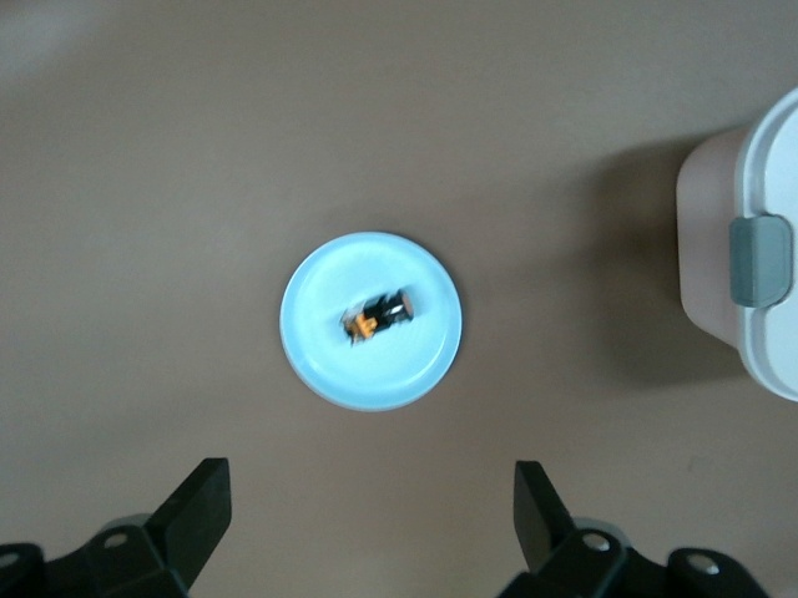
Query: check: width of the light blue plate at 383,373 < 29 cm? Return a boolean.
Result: true
